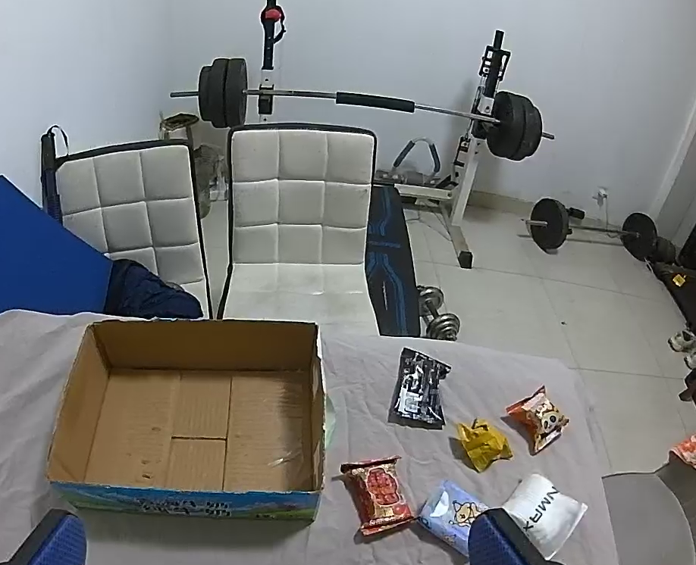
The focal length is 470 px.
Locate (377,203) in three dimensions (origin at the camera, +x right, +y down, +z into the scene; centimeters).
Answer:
(14.4, -37.2, 216.1)

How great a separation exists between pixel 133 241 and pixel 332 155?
0.597m

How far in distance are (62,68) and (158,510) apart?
1176mm

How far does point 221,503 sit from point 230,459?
109mm

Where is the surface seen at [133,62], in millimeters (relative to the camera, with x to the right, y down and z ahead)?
(-775, -901, 1533)

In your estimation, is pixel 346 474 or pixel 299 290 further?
pixel 299 290

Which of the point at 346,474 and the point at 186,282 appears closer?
the point at 346,474

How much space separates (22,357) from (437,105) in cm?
220.9

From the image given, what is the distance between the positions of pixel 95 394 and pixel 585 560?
0.799 metres

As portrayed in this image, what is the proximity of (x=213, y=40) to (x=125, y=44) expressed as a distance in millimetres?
616

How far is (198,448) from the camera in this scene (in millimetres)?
601

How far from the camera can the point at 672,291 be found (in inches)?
98.11

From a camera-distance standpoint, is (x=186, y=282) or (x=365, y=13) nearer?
(x=186, y=282)

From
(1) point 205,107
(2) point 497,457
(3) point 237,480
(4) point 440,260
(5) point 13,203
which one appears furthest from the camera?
(4) point 440,260

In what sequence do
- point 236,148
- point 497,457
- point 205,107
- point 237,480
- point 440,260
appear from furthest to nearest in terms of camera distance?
1. point 440,260
2. point 205,107
3. point 236,148
4. point 497,457
5. point 237,480

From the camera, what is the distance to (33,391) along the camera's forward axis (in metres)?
0.610

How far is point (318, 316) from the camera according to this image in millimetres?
1265

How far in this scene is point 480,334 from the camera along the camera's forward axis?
6.314 ft

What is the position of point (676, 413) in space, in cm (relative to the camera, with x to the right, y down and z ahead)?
(160.8, 50.9, 176.7)

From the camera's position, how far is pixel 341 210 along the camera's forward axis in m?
1.350

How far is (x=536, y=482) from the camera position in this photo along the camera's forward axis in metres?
0.606

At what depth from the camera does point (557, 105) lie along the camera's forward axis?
90.13 inches

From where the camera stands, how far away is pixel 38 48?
34.50 inches
